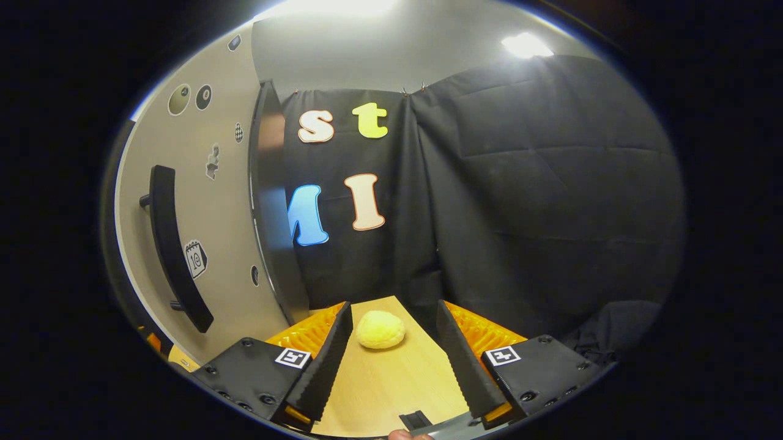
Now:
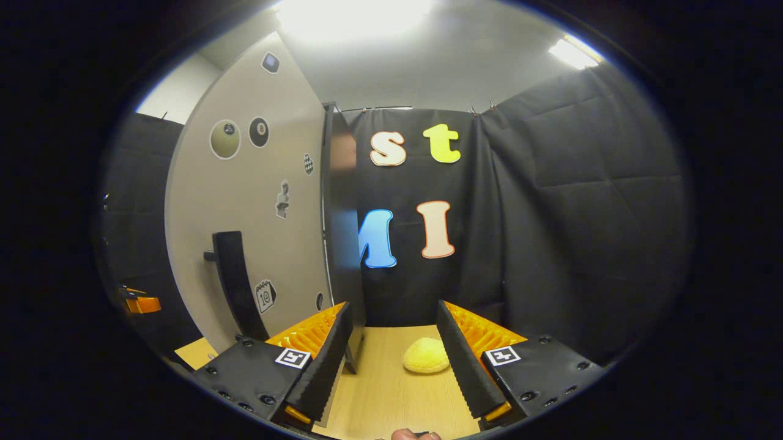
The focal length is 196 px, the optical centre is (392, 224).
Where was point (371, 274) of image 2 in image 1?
[304, 252]
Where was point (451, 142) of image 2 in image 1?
[379, 118]
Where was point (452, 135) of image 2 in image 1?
[381, 112]
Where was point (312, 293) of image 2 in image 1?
[246, 265]
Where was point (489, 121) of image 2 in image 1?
[418, 100]
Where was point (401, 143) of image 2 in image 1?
[330, 120]
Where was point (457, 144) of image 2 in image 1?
[385, 121]
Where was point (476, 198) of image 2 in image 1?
[403, 170]
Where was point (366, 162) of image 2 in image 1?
[294, 139]
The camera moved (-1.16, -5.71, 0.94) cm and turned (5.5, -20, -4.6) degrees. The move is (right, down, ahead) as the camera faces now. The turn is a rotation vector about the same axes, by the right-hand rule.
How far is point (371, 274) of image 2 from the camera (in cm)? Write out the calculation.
Same point in image 1: (304, 252)
Lens distortion: too large to triangulate
Depth by eye ≈ 91.7 cm
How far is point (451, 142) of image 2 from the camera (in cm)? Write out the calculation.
Same point in image 1: (379, 118)
Lens distortion: too large to triangulate
Depth by eye ≈ 99.2 cm
